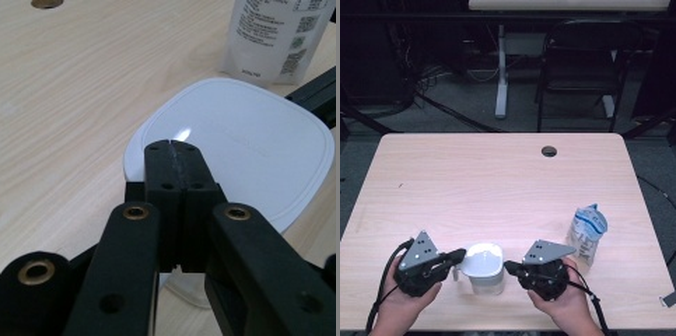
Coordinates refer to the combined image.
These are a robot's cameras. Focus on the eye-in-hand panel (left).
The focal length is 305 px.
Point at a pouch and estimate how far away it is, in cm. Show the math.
Pixel: (273, 35)
Opposite edges: (227, 42), (318, 42)
Apparent size = 318 - 227 = 91 px
Physical size ≈ 9.0 cm
Distance = focal length × physical size / apparent size = 305 × 9.0 / 91 = 30.2 cm
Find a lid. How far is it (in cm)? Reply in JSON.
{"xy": [252, 140], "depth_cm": 12.1}
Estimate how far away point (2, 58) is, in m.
0.369
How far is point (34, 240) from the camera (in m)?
0.223
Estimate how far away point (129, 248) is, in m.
0.063
